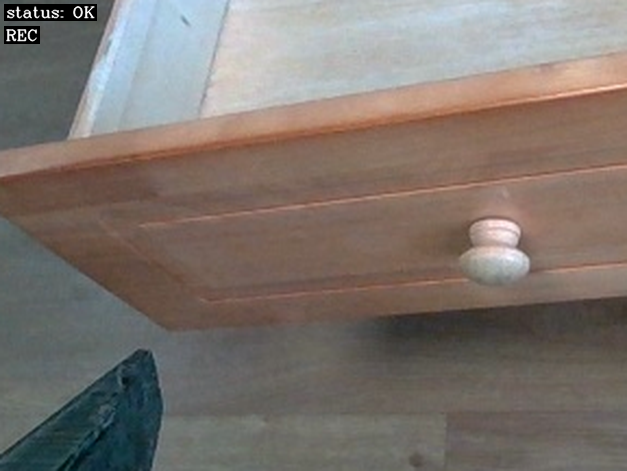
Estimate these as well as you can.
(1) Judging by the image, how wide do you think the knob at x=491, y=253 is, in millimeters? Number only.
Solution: 21
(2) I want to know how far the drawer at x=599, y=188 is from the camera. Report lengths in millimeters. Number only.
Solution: 290
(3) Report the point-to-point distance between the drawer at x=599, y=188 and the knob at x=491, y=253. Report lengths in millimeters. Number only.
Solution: 44
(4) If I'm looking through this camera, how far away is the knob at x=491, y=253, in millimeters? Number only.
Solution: 304
